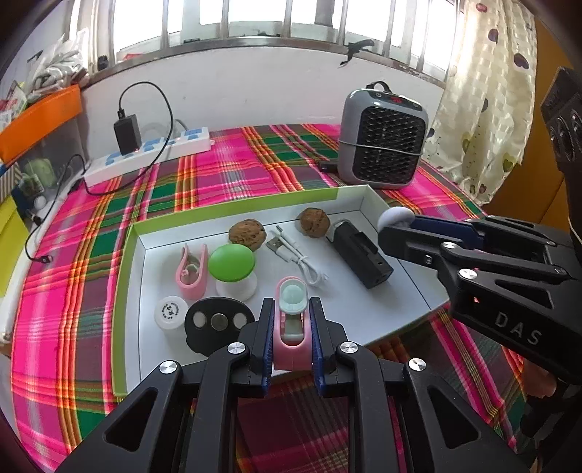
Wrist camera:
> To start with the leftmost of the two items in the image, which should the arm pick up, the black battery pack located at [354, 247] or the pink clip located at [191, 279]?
the pink clip
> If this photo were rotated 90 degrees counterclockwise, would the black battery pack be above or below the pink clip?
above
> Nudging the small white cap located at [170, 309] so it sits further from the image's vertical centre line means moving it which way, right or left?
left
